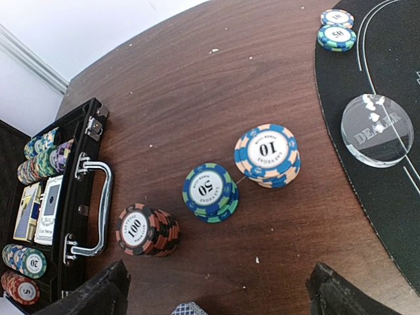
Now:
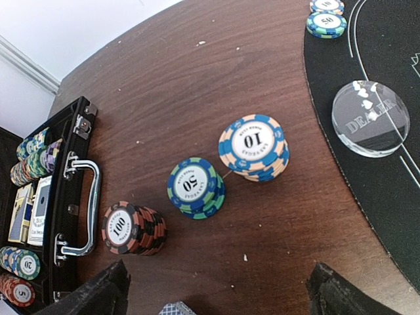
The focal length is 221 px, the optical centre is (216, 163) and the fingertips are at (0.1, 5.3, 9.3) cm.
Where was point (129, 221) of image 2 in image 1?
[145, 223]
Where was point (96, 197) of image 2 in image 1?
[108, 199]
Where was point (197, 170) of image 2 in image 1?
[213, 176]
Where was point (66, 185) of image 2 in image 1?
[77, 185]
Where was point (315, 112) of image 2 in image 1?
[326, 123]
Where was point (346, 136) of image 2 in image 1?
[354, 146]
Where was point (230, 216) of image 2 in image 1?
[243, 220]
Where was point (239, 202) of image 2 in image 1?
[252, 207]
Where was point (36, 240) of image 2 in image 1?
[44, 239]
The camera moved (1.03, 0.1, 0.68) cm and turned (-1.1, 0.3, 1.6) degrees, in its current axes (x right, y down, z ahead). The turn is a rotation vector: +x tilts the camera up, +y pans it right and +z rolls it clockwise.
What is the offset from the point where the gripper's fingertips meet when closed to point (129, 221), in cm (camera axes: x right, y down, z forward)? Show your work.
Match in image 1: (145, 223)
Lens distortion: too large to triangulate
Depth ≈ 14.5 cm
Right of the camera ≈ -6.1 cm
Down from the camera ≈ 4.1 cm
From the fingertips = (right, down, depth) - fingertips = (-6.1, 4.1, 14.5) - (0.1, 5.3, 9.3) = (-6.2, -1.2, 5.2) cm
Between the fingers? no
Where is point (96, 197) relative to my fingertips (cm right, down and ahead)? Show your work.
Match in image 1: (108, 199)
Lens distortion: too large to triangulate
Depth ≈ 20.2 cm
Right of the camera ≈ -12.2 cm
Down from the camera ≈ 3.5 cm
From the fingertips = (right, down, depth) - fingertips = (-12.2, 3.5, 20.2) - (0.1, 5.3, 9.3) = (-12.3, -1.8, 10.9) cm
Between the fingers? no
